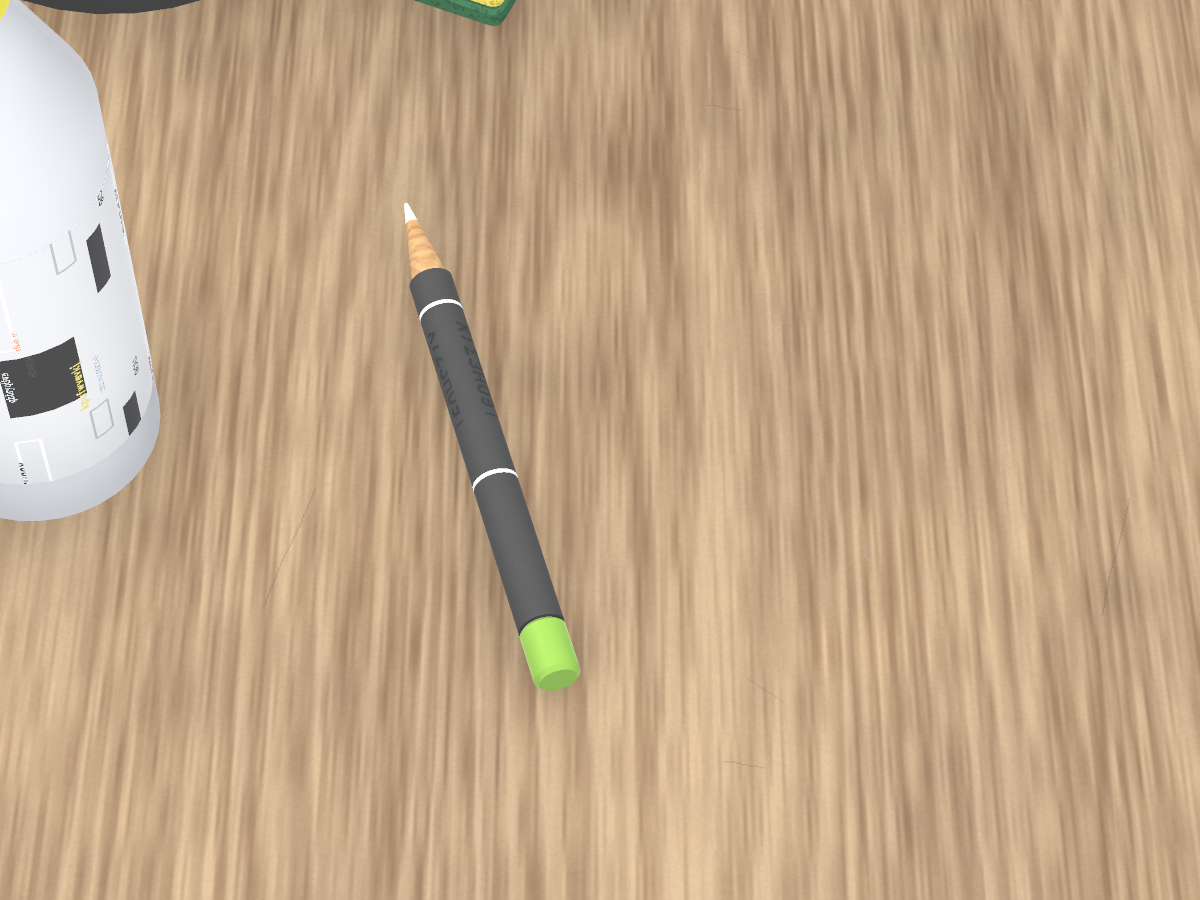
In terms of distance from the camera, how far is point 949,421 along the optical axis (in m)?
0.630

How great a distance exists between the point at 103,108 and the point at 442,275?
105 millimetres

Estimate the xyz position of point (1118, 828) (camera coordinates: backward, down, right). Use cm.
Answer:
(-57.2, 7.9, 10.8)

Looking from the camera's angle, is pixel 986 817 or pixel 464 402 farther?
pixel 464 402

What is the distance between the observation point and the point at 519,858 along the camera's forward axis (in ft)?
1.856

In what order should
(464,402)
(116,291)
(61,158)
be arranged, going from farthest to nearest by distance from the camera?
(464,402) → (116,291) → (61,158)

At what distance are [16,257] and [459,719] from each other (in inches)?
5.33

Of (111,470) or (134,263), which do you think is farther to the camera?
(134,263)

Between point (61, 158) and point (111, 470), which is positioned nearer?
point (61, 158)

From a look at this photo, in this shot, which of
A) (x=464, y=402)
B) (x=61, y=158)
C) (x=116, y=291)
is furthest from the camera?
(x=464, y=402)

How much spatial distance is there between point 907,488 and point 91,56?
9.24 inches

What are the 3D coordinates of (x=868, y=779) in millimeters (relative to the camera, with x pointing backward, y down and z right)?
(-577, 69, 56)

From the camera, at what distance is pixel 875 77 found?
68.9 centimetres

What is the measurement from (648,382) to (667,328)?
1.6 cm

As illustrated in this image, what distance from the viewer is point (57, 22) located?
695 millimetres

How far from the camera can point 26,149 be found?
0.522 m

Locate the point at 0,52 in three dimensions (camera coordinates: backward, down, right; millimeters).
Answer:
(-512, -74, -112)

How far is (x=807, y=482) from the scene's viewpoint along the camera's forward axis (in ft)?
2.033

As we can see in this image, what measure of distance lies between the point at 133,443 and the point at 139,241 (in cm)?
6.7

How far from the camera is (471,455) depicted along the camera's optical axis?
612 mm

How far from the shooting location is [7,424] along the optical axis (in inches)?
22.79

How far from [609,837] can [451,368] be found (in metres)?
0.118

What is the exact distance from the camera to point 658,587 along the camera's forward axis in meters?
0.603
